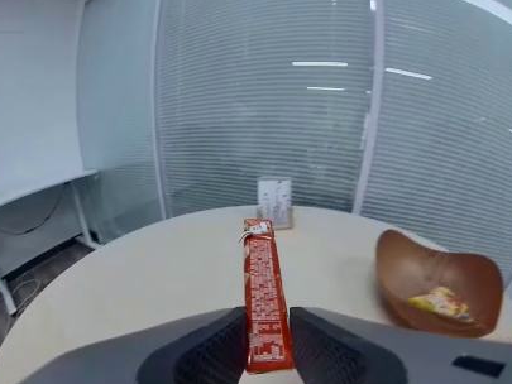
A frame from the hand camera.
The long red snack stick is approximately 0.02m in width.
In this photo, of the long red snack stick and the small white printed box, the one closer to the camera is the long red snack stick.
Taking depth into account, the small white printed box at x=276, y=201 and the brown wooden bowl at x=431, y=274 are 0.41m apart.
